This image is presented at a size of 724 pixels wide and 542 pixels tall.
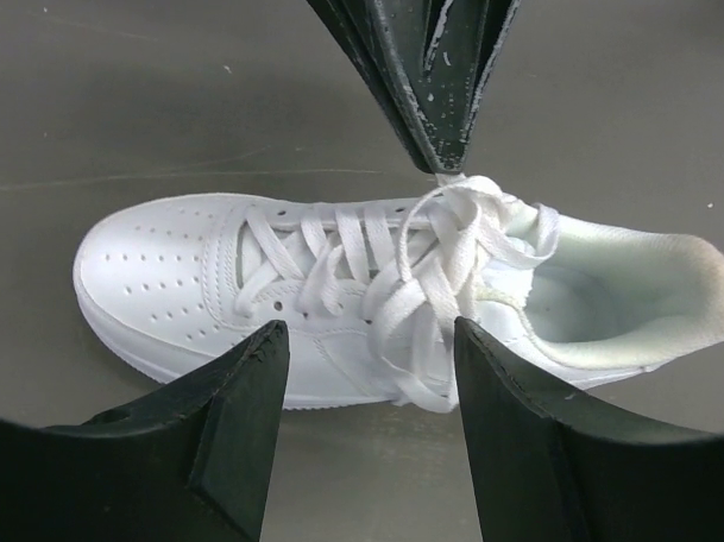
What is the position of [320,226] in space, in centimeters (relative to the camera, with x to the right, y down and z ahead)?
(-1.6, -1.8, 18.4)

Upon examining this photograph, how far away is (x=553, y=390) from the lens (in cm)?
8.8

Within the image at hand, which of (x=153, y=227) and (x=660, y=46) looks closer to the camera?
(x=153, y=227)

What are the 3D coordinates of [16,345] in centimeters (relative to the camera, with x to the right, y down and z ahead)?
(-17.7, 3.8, 23.6)

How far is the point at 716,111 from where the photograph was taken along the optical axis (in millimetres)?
349

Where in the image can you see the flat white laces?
[446, 213]

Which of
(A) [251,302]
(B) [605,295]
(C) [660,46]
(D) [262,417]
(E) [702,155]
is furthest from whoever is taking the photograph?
(C) [660,46]

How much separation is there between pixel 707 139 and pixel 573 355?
26.8 cm

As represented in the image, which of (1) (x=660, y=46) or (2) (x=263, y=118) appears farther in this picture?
(1) (x=660, y=46)

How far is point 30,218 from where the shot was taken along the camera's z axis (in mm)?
254

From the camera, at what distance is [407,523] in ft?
0.791

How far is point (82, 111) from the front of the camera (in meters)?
0.275

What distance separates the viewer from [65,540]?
0.048 meters

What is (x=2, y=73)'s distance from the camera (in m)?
0.274

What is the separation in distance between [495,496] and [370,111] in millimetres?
258

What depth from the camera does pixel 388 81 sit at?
139mm

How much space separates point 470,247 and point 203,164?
0.185m

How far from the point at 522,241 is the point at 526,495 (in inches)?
4.83
